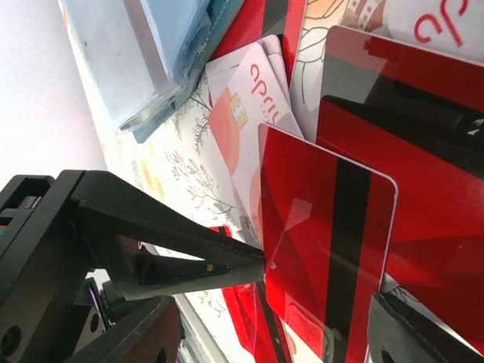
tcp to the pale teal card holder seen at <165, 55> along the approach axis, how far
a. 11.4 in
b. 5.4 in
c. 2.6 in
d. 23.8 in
c
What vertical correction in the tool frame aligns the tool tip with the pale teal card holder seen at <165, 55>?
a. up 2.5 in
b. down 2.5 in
a
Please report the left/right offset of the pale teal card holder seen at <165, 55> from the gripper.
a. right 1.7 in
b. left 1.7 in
b
